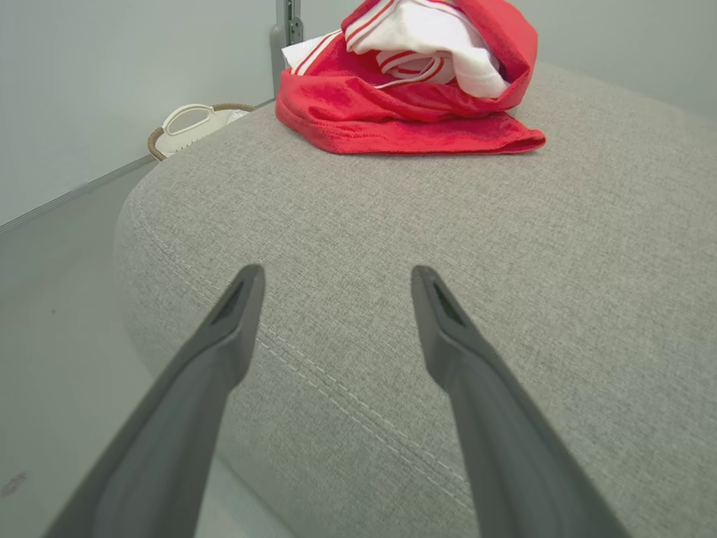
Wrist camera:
Depth estimate for the spot at (33, 353), please.
[a] 23.0 cm [b] 12.0 cm [c] 44.1 cm
=> c
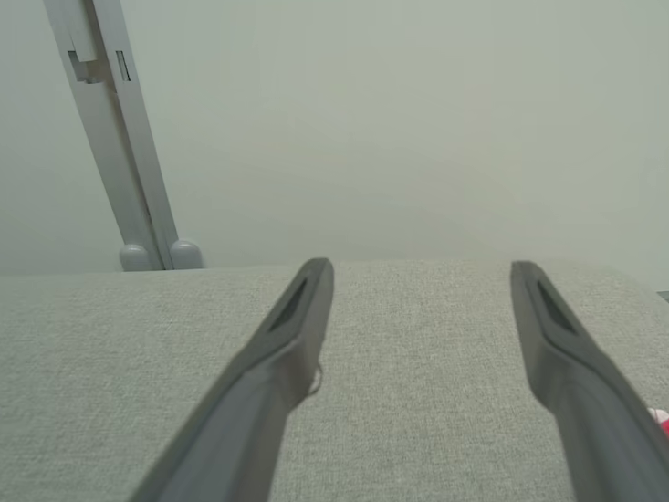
Depth estimate for the spot at (467, 74), please.
[a] 56.3 cm [b] 118.8 cm [c] 250.9 cm
=> a
